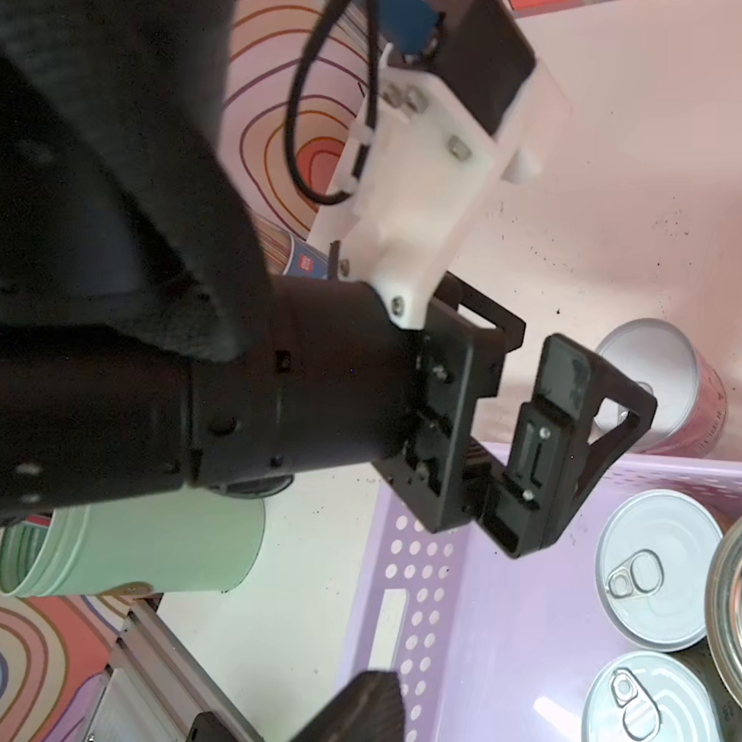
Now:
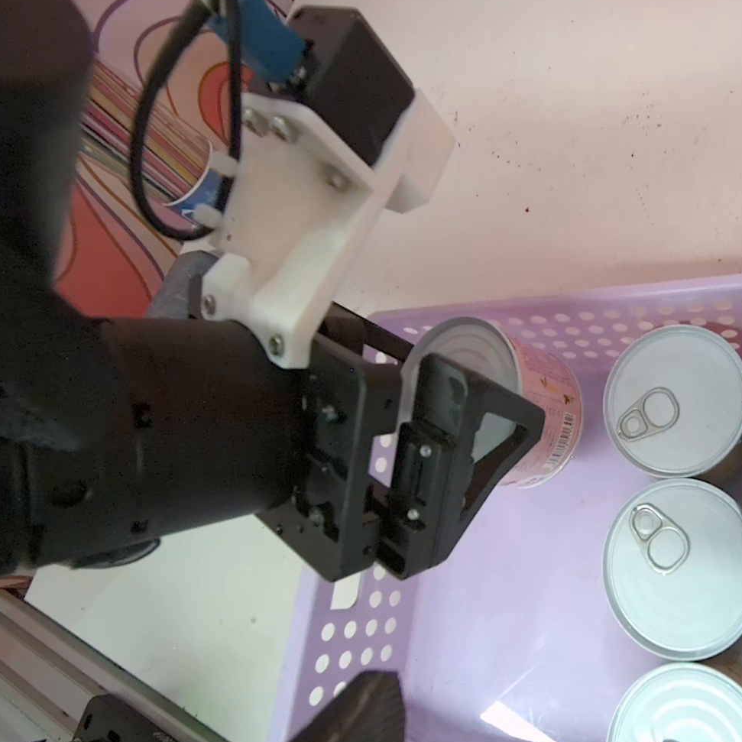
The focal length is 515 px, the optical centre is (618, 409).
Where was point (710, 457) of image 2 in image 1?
[688, 634]
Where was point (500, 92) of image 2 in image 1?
[543, 184]
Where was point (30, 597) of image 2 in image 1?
[160, 613]
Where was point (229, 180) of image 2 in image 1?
moved
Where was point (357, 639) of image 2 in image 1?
hidden
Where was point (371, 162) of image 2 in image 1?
moved
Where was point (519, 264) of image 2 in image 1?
hidden
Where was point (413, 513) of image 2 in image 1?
moved
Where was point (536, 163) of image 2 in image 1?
[571, 263]
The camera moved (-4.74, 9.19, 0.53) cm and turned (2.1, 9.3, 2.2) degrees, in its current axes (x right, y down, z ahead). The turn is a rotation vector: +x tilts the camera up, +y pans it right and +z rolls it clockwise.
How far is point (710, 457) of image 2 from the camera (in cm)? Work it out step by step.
Match in image 1: (688, 634)
Lens distortion: small, but non-square pixels can throw off triangulation
Depth ≈ 25.1 cm
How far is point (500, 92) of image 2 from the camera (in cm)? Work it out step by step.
Match in image 1: (543, 184)
Lens distortion: small, but non-square pixels can throw off triangulation
Depth ≈ 45.9 cm
